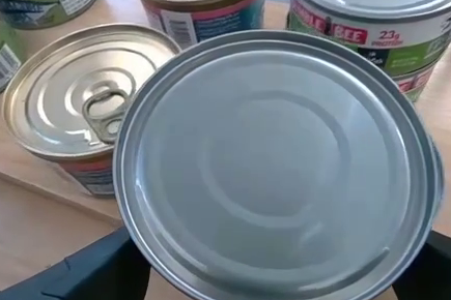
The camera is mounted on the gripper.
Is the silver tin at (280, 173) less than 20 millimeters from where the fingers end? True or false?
false
